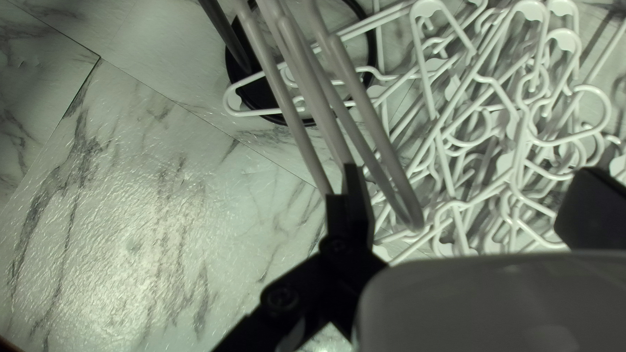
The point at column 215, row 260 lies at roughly 37 cm from the camera.
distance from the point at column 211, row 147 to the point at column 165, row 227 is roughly 10 cm
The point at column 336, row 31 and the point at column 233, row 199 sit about 21 cm from each other.
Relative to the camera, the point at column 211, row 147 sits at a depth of 38 cm.
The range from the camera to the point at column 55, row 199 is 38 cm.
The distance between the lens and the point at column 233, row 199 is 38 cm.
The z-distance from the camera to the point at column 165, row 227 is 38 cm.
